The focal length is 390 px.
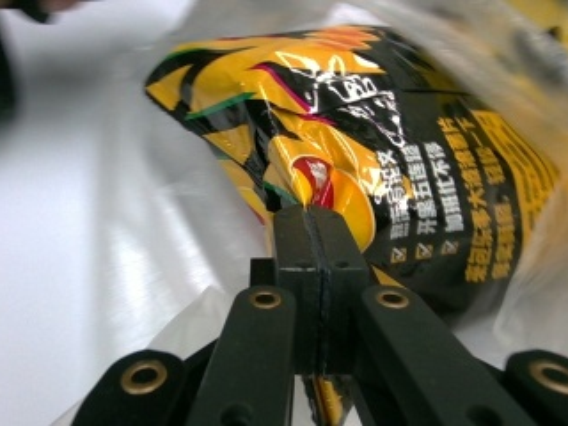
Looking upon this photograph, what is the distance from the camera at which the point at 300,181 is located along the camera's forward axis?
10.7cm

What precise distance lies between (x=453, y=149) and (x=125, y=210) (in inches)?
6.05

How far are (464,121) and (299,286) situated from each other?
0.120m

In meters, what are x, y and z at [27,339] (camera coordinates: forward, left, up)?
(0.157, 0.107, -0.053)

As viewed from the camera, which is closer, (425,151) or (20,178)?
(425,151)

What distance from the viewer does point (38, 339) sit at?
15.7cm

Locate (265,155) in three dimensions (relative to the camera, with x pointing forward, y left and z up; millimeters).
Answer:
(120, 6, 18)

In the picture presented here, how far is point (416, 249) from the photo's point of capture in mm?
126

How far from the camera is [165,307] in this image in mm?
173

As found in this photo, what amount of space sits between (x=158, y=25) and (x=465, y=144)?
246 millimetres

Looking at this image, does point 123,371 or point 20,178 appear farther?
point 20,178

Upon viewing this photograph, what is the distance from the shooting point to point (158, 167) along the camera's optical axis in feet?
0.698

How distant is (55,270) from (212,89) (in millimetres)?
112

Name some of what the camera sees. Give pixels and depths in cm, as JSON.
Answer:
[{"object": "black-and-yellow snack packet", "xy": [391, 167], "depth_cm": 14.0}]

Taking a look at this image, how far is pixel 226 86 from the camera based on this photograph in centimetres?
12.9

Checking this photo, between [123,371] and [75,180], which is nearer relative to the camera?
[123,371]

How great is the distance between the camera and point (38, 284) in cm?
16.8

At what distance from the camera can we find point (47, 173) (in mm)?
194
